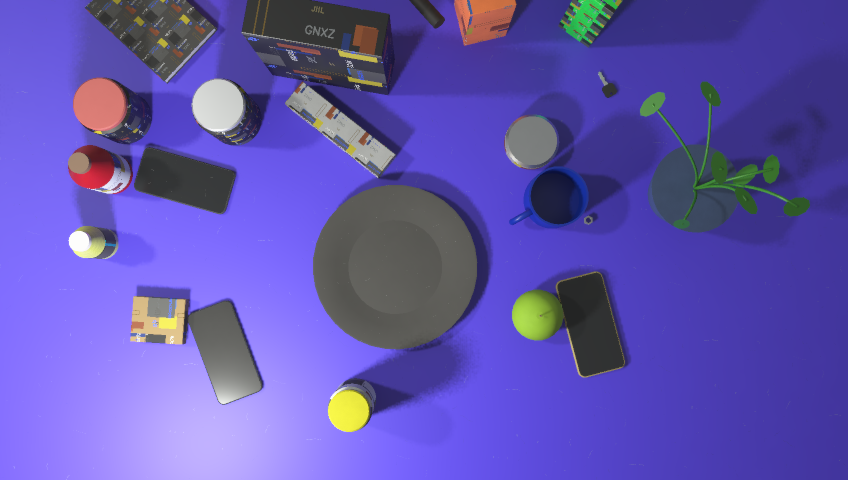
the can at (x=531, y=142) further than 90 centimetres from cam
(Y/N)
Y

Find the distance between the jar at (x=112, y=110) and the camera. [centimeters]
It's roughly 154 centimetres from the lens.

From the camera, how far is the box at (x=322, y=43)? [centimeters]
139 centimetres or so.

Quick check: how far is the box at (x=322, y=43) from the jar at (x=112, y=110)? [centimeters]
36 centimetres

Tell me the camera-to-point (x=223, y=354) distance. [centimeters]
Point (x=223, y=354) sits about 166 centimetres away.

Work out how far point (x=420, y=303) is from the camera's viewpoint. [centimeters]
Close to 167 centimetres.

